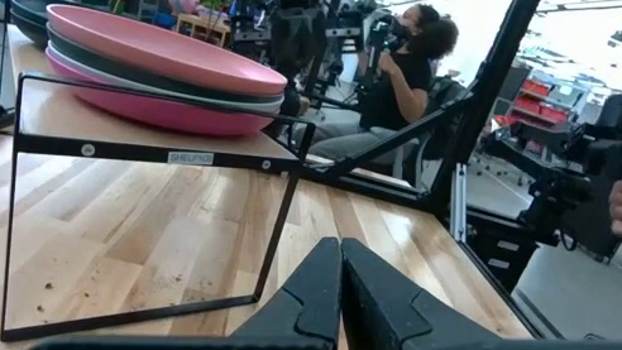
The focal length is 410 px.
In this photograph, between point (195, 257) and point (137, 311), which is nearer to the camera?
point (137, 311)

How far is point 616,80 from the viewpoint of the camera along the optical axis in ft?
14.323

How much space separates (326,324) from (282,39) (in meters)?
0.527

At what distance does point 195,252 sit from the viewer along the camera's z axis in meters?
0.444

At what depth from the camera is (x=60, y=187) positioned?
0.482m

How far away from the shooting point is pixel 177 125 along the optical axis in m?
0.300

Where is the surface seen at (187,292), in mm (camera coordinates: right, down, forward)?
(-115, 110, 378)

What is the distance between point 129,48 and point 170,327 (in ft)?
0.717

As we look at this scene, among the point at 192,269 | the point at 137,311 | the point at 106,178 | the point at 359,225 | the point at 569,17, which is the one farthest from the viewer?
the point at 569,17

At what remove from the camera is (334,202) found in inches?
28.21

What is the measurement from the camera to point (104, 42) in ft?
0.880

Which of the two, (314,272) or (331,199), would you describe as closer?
(314,272)

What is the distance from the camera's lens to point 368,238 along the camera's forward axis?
61.7 cm

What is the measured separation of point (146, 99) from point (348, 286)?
242mm

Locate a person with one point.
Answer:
(406, 68)

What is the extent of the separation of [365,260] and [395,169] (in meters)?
0.786

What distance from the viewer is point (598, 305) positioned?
103.63 inches

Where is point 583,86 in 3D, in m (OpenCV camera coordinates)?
(2.988, -0.969, 4.511)
